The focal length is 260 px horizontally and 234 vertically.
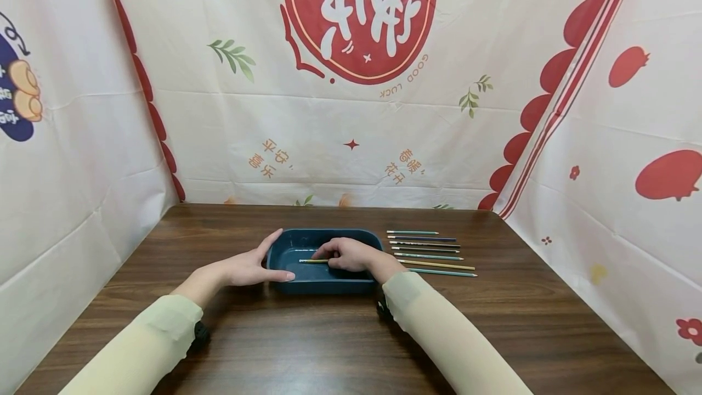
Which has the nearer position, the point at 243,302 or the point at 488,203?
the point at 243,302

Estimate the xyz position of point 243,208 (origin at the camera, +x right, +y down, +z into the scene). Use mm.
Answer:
(-292, 37, 784)

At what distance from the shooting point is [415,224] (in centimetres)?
75.9

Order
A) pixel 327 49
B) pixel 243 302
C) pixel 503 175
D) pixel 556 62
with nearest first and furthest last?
pixel 243 302, pixel 327 49, pixel 556 62, pixel 503 175

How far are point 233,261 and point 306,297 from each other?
0.164 metres

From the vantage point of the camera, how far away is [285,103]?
617mm

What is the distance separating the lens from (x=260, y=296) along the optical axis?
1.701ft

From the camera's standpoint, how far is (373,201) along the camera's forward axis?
32.43 inches

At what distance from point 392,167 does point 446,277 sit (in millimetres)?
356

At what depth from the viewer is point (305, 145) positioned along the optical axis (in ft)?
2.265

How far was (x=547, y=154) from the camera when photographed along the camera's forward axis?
27.32 inches

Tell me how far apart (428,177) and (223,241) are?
1.983 ft

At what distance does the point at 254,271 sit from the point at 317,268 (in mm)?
167

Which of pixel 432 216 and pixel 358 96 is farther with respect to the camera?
pixel 432 216

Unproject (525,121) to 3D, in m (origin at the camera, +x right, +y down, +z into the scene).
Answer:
(0.498, -0.228, 0.702)

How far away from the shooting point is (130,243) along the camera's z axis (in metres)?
0.624

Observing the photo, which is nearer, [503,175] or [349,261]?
[349,261]

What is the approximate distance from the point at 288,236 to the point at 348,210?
253 millimetres

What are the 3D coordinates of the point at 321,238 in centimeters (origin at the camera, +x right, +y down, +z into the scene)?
(-4.5, 11.0, 63.2)

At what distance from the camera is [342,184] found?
78.1cm

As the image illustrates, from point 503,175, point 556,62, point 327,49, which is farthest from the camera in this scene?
point 503,175

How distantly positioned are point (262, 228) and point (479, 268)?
1.837 feet

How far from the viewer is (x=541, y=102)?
0.673m
